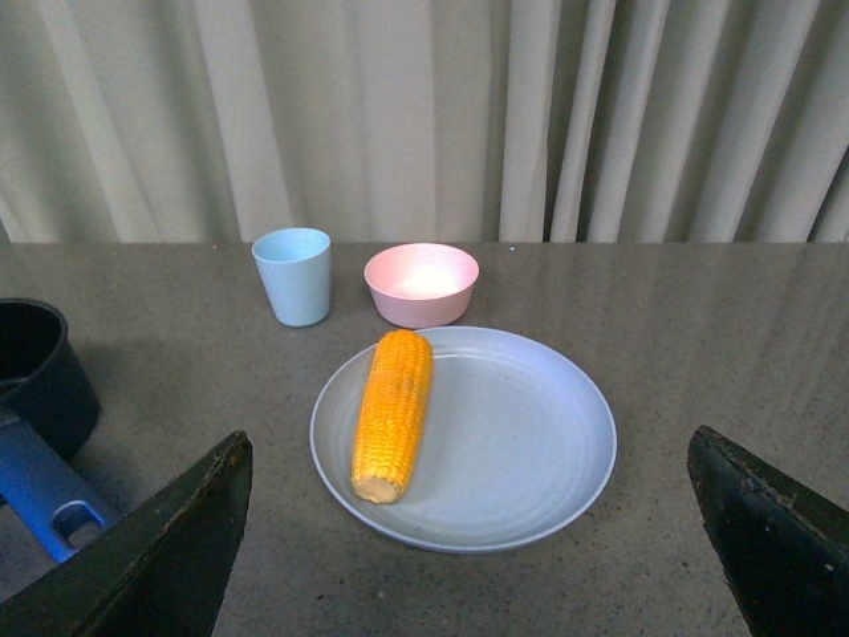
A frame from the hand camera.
Input: How broad is the corn near (x=393, y=408)?
[A] 9.8cm
[B] 4.6cm
Output: [B]
